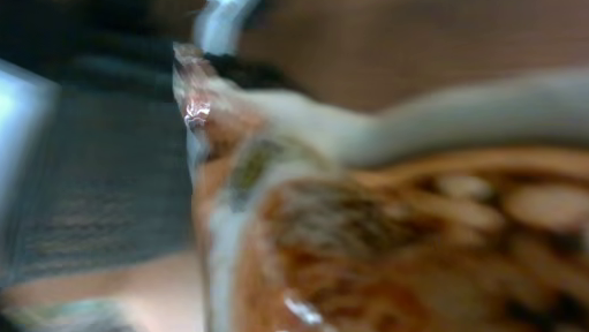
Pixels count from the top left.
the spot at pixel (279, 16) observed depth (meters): 0.566
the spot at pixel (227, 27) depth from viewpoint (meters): 0.346
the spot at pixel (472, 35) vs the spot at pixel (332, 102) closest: spot at pixel (472, 35)
